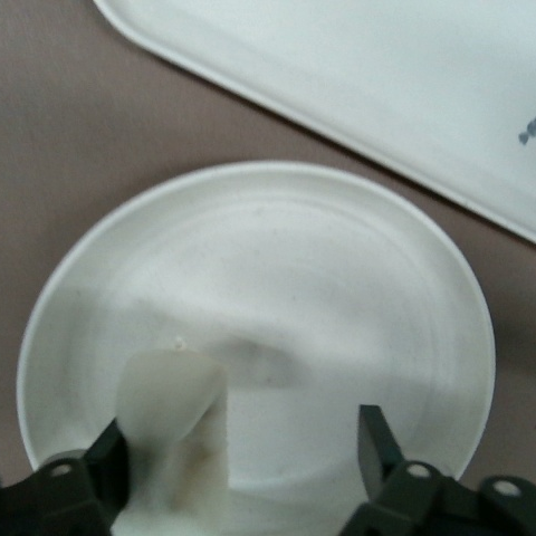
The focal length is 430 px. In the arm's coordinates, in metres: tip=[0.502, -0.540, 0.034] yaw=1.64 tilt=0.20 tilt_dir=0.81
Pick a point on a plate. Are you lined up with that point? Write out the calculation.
Plate: pixel (296, 273)
Spot straight below the gripper: (245, 388)
Offset right in the picture: about 0.024 m
Offset up in the picture: about 0.054 m
Picture right, in the arm's axes = (cos(yaw), sin(yaw)) = (cos(1.64), sin(1.64)) = (-0.069, 0.998)
Picture up, in the arm's axes = (-sin(yaw), cos(yaw)) = (-0.998, -0.069)
Move = offset right * picture right + offset up * picture up = 0.024 * (-0.069, 0.998) + 0.054 * (-0.998, -0.069) = (-0.056, 0.020) m
Goal = tip + move = (0.502, -0.540) + (-0.056, 0.020) = (0.446, -0.520) m
Length of the move = sqrt((-0.056)^2 + 0.020^2) = 0.059 m
Lined up (within 0.02 m)? 0.059 >= 0.02, so no
